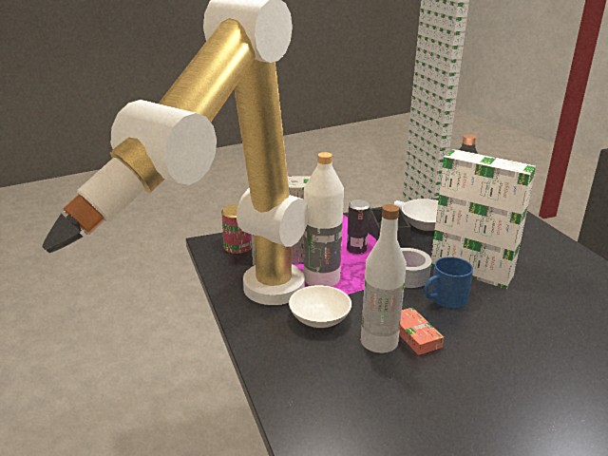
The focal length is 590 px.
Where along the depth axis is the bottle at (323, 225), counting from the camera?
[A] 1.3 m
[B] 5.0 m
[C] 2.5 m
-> A
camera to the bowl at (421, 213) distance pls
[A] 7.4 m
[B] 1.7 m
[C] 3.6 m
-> B
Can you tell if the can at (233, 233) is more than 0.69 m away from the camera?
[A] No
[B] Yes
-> B
